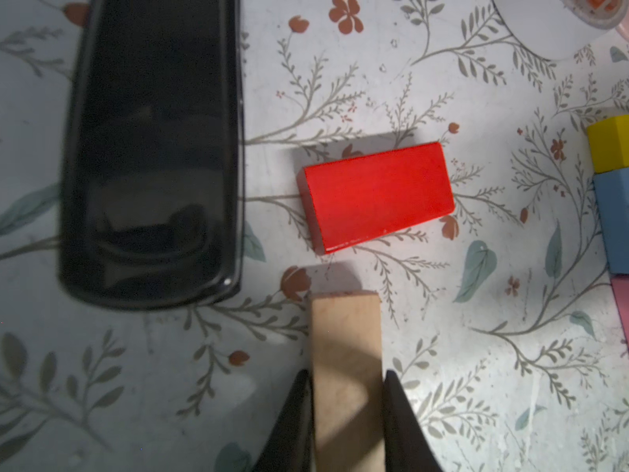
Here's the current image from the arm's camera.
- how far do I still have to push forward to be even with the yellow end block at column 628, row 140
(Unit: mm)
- 106 millimeters
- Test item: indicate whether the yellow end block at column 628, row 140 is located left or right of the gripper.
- Right
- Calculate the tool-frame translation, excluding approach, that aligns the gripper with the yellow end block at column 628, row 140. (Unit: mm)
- Right 173 millimeters, up 64 millimeters
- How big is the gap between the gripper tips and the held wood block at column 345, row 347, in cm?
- 2.0 centimeters
